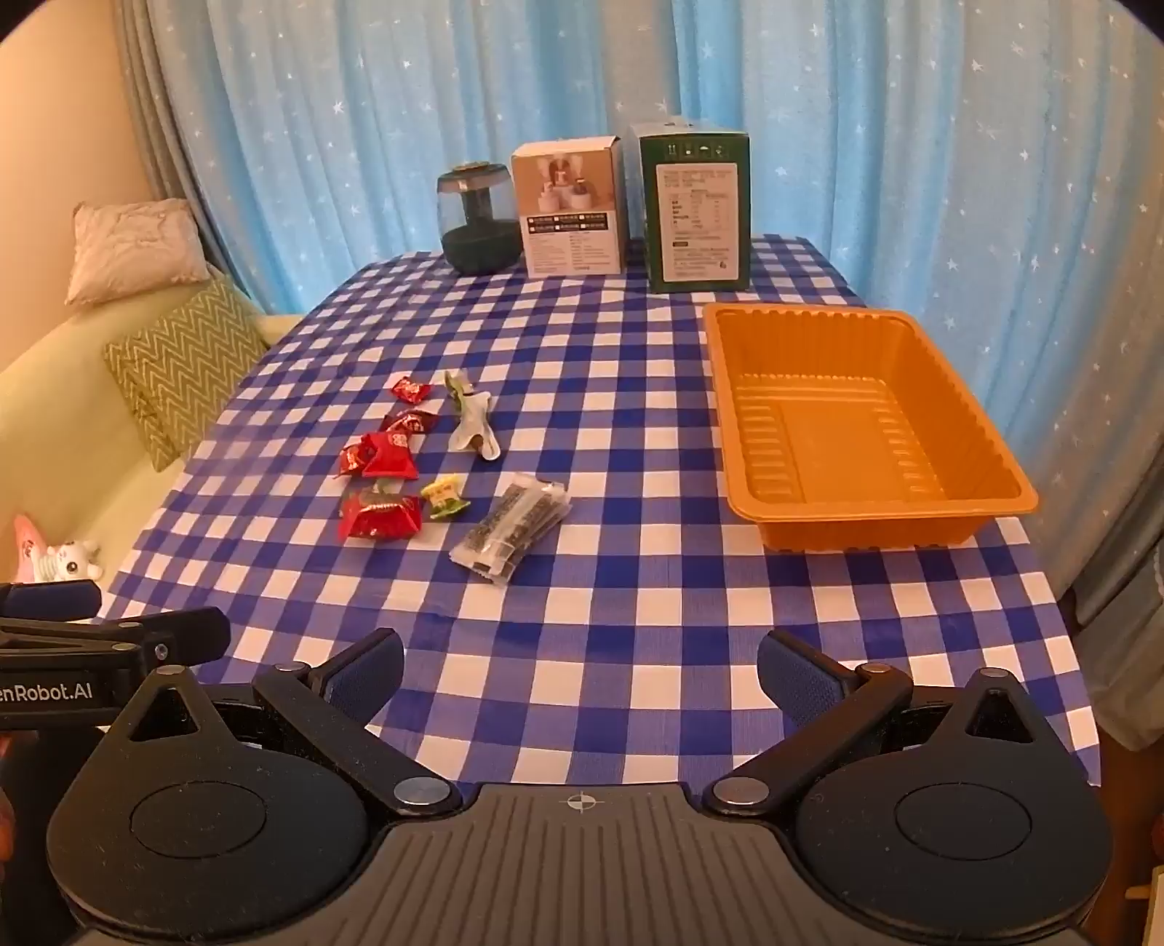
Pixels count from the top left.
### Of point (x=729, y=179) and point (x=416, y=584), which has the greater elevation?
point (x=729, y=179)

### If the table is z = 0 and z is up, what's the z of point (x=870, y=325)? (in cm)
5.3 cm

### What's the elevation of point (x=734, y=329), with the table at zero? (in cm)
4.3 cm

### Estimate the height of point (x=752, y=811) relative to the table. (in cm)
21.6 cm

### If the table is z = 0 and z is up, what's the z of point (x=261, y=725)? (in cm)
20.8 cm

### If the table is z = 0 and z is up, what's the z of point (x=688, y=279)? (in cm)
1.8 cm

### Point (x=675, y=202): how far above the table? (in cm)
11.9 cm

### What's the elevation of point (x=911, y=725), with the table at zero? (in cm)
19.7 cm

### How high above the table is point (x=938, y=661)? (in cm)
0.0 cm

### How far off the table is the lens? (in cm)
28.1 cm

